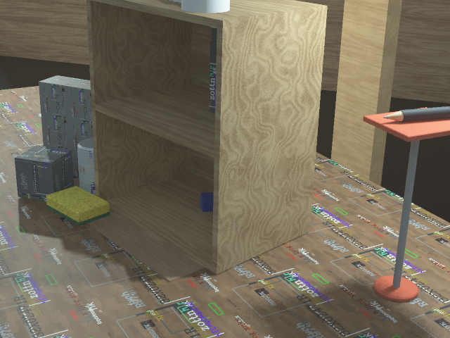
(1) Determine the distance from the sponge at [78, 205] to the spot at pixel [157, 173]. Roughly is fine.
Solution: About 0.2 metres
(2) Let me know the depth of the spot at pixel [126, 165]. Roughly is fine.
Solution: About 1.4 metres
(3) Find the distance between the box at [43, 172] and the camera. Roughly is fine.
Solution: About 1.4 metres
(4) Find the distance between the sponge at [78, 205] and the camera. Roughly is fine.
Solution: About 1.3 metres
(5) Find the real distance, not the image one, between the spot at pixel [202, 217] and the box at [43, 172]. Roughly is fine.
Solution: About 0.3 metres
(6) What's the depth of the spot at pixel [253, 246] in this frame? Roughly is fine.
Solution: About 1.2 metres
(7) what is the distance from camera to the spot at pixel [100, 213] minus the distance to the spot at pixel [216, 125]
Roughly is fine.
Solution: About 0.3 metres
